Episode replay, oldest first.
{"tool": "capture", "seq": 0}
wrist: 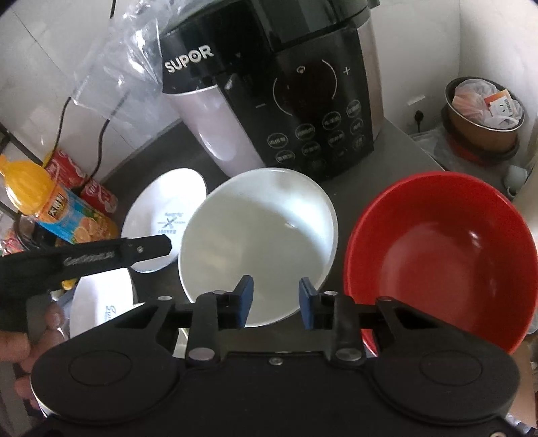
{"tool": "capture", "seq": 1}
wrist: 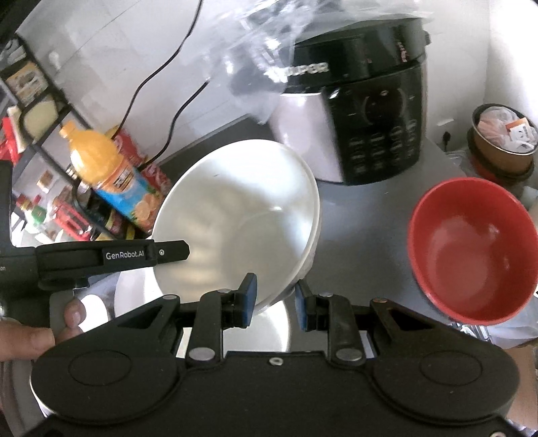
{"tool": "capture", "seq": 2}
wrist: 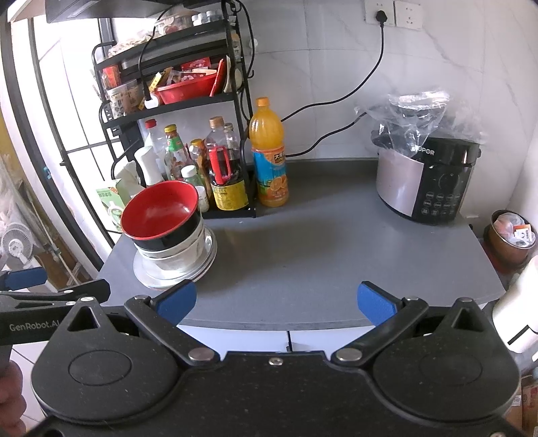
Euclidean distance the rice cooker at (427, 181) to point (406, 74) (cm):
36
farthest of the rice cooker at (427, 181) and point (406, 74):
point (406, 74)
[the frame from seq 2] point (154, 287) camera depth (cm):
47
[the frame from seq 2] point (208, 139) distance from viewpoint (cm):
56
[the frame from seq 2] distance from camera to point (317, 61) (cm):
58
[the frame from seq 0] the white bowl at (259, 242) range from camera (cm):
28
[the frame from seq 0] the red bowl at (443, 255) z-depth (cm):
19
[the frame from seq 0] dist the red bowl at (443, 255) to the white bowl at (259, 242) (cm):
20
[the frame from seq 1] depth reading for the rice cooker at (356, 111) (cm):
24
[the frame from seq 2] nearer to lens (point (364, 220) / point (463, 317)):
point (463, 317)
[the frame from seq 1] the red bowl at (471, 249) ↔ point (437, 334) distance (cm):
26
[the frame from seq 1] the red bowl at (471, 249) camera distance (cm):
23
